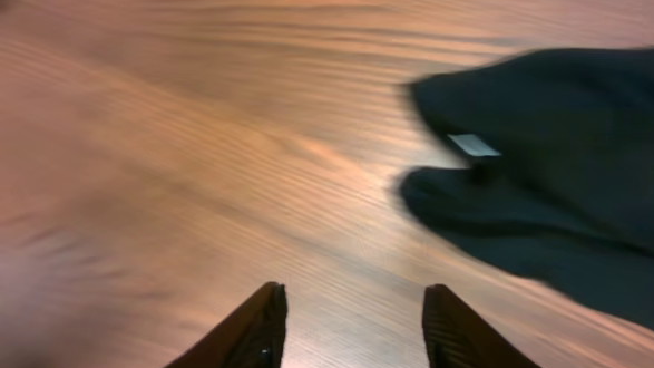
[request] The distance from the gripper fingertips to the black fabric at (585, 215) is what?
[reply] Close to 212 mm.
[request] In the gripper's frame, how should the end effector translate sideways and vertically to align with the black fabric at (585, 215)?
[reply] The gripper should go 154 mm to the right and 56 mm down.
